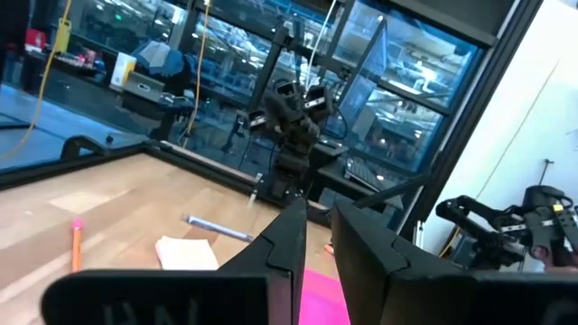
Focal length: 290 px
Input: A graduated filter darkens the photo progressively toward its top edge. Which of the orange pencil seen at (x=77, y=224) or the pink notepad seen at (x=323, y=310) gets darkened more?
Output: The orange pencil
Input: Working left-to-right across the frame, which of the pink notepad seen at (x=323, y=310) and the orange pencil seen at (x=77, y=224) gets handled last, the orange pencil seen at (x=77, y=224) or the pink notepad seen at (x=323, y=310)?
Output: The pink notepad
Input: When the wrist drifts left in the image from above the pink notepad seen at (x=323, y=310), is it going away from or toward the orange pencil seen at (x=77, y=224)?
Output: Toward
